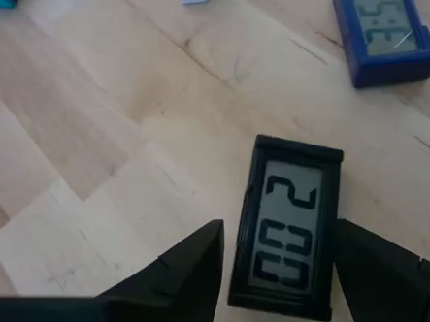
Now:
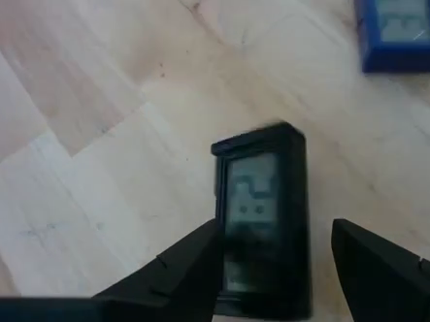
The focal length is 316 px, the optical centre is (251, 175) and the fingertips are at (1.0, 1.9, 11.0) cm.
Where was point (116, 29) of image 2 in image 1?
[115, 75]
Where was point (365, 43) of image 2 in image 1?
[353, 59]
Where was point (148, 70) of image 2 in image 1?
[148, 110]
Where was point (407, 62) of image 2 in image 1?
[396, 73]
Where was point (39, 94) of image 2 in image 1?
[47, 144]
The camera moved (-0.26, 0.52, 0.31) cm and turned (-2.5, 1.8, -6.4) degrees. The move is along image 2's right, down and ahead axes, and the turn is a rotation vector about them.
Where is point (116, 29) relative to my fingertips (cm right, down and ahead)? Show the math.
In image 1: (115, 75)
Lens distortion: small, but there's too little parallax to triangulate reliably
Estimated depth ≈ 15.9 cm
Right of the camera ≈ -6.9 cm
Down from the camera ≈ -7.5 cm
From the fingertips = (right, down, depth) - fingertips = (-6.9, -7.5, 15.9) - (1.0, 1.9, 11.0) = (-7.9, -9.4, 4.9) cm
Is that point where the fingertips would close? no
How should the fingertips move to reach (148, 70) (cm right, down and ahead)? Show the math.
In image 1: (148, 110)
Lens distortion: small
Corrected for the turn = (148, 110) rotated by (2.5, -1.8, 6.4) degrees = (145, 83)
Parallax in y = 83 - 70 = 13 px
Pixels from centre = 83 - 175 = -92 px
Depth = (focal length · move down - pixels from centre · move ahead) / parallax = (316 · 0.52 - (-92) · 0.31) / 13 = (164.32 - (-28.52)) / 13 = 192.84 / 13 = 14.8 cm
Right of the camera = (x - centre x) · depth / focal length = (148 - 251) · 14.8 / 316 = -4.8 cm
Down from the camera = (y - centre y) · depth / focal length = (70 - 175) · 14.8 / 316 = -4.9 cm
From the fingertips = (right, down, depth) - fingertips = (-4.8, -4.9, 14.8) - (1.0, 1.9, 11.0) = (-5.8, -6.8, 3.8) cm
Is that point where the fingertips would close? no
